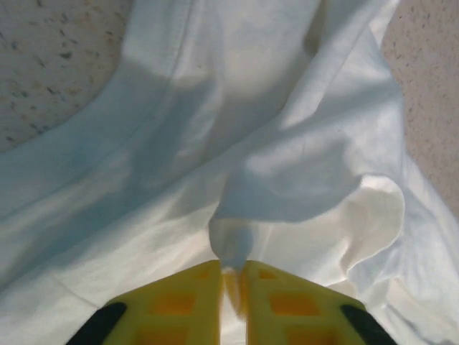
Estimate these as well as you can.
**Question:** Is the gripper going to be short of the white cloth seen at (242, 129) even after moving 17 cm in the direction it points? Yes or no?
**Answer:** no

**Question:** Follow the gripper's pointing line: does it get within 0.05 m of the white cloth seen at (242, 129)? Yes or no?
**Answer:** yes

